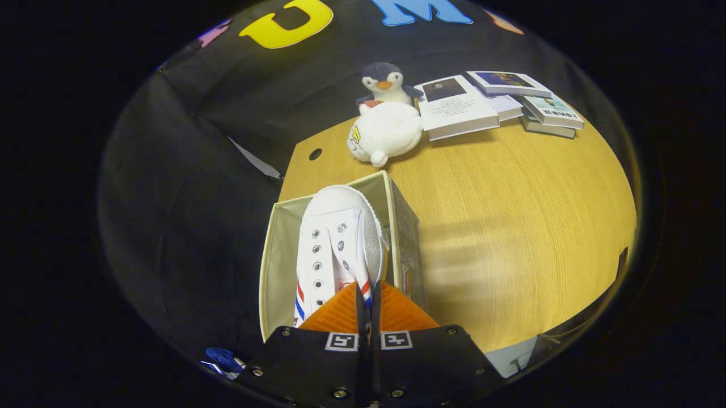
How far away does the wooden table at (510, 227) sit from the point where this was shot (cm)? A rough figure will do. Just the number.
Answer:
25
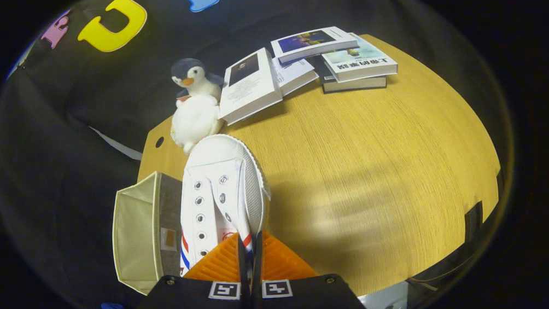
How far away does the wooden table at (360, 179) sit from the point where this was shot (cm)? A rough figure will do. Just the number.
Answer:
29
